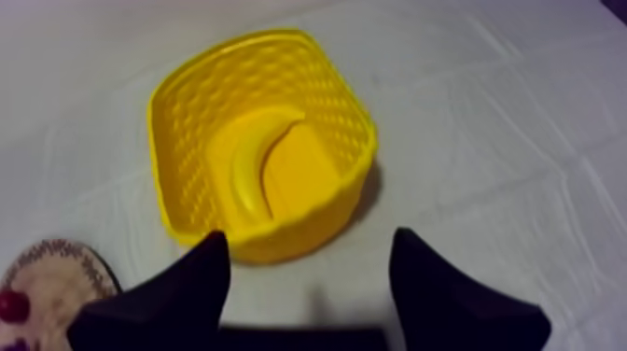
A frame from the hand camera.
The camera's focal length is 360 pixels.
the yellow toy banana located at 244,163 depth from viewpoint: 39.2 centimeters
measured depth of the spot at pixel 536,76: 41.3 centimeters
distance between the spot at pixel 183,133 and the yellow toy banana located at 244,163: 7.6 centimeters
